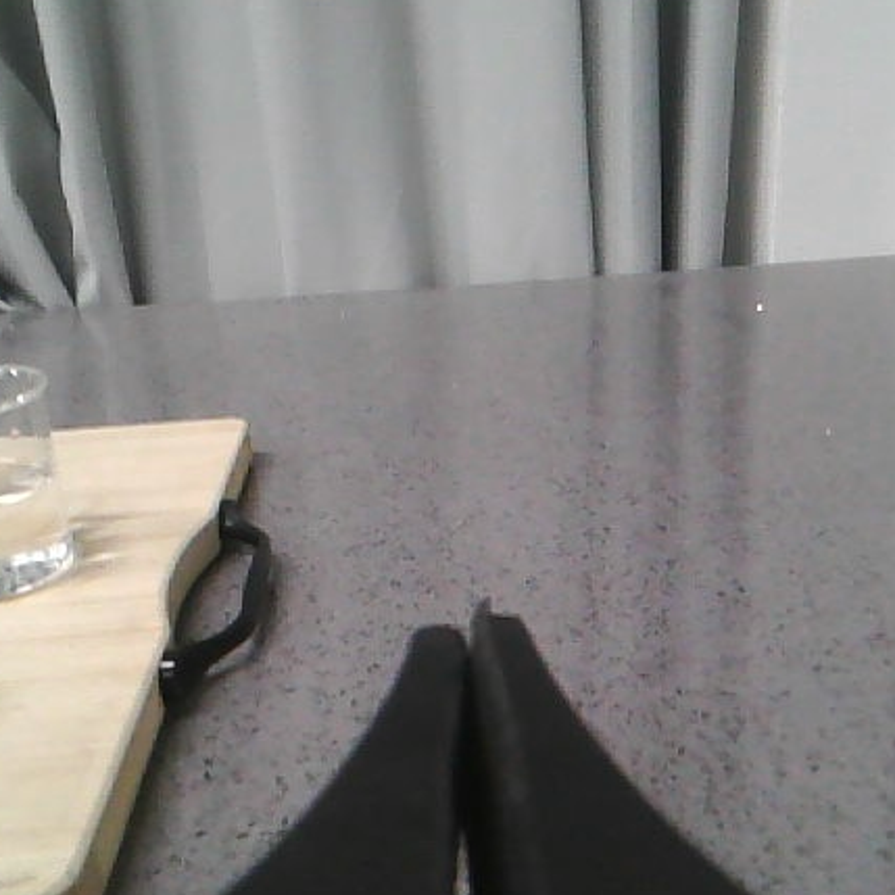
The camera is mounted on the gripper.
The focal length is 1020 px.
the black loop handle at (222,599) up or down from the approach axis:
Down
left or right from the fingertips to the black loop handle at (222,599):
Left
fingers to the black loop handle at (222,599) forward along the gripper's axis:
204 millimeters
